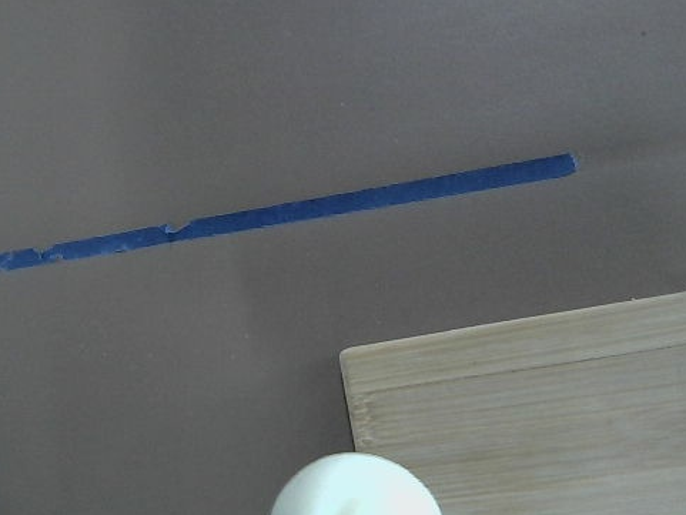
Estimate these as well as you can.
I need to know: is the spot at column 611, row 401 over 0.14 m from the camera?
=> Yes.
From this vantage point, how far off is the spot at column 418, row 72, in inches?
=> Around 12 in.
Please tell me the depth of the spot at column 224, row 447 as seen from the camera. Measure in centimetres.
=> Around 33 cm.
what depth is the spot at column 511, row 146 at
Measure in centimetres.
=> Around 31 cm.
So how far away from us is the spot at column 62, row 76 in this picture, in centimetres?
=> Around 35 cm.
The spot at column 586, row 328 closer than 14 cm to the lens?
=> No.
